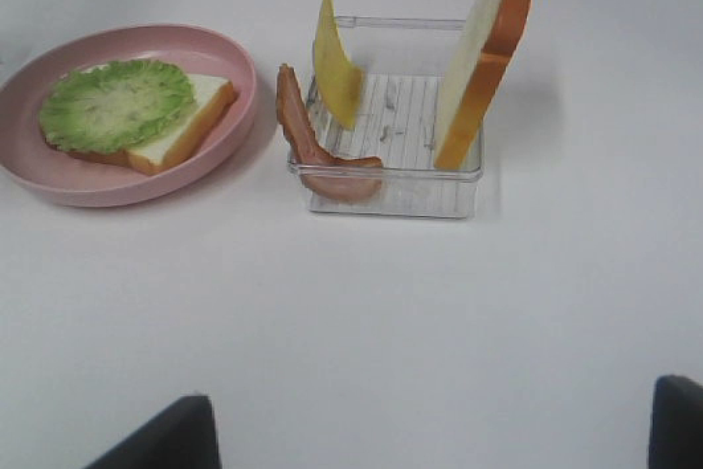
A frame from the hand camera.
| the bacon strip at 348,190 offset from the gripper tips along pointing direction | 35 centimeters |
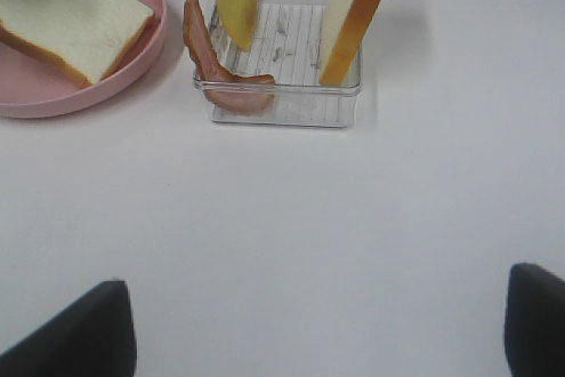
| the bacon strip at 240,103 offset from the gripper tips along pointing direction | 35 centimeters |
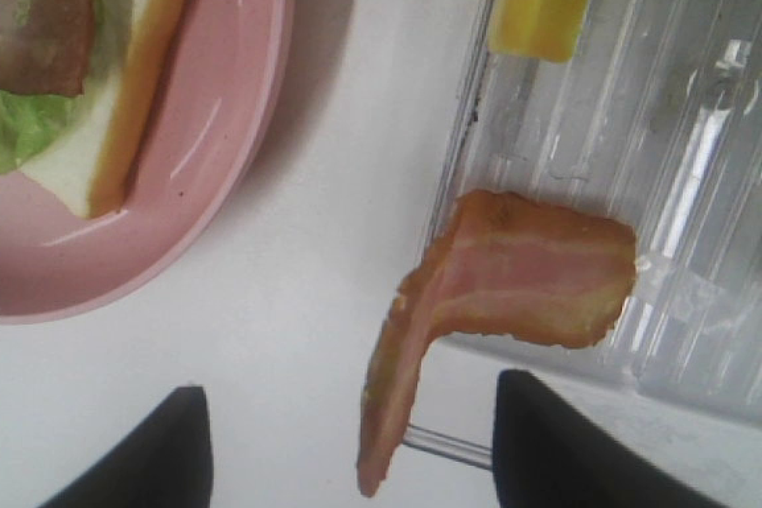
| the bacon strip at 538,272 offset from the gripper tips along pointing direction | 7 centimeters |
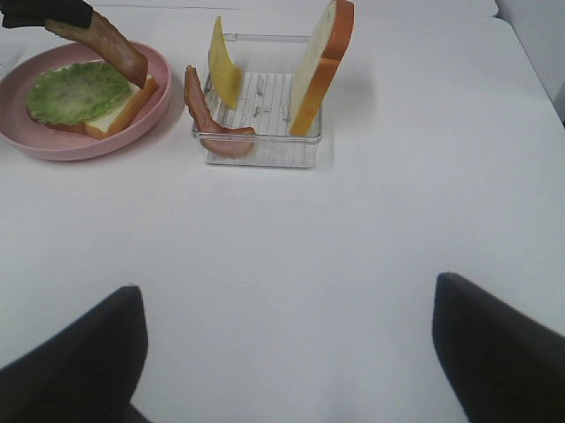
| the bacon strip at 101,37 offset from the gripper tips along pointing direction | 37 centimeters |
